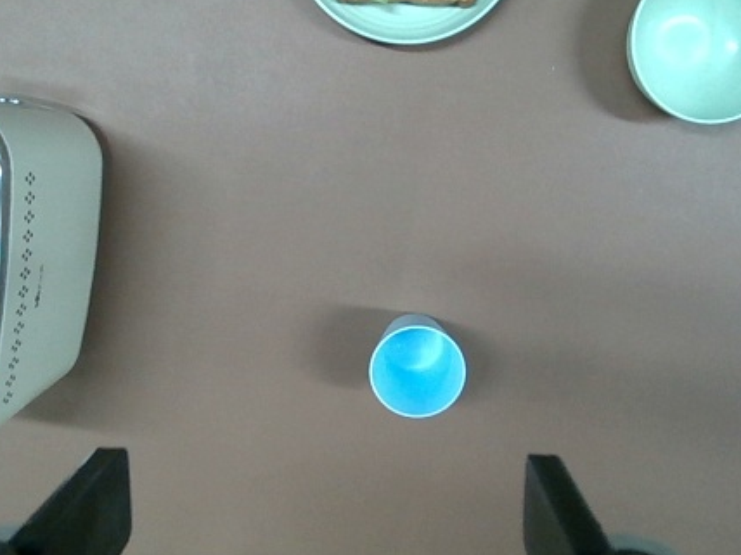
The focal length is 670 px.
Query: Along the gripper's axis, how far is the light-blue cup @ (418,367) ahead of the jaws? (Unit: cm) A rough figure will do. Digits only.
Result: 44
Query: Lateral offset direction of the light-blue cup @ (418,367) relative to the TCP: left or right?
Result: right
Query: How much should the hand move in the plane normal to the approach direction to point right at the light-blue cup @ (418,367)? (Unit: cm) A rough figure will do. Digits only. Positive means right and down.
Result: 5, 9
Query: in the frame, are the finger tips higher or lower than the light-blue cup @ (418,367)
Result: lower
